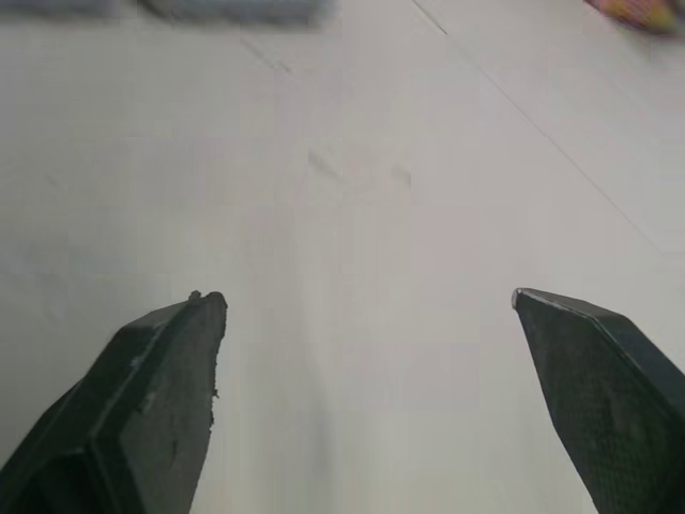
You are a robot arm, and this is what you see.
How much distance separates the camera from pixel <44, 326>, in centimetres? 13.9 cm
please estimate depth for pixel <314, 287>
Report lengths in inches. 7.1 in
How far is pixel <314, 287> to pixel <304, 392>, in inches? 1.7 in
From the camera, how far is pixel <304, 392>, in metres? 0.156 m
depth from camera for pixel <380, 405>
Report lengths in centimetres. 16.2 cm
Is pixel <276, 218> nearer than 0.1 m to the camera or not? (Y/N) N
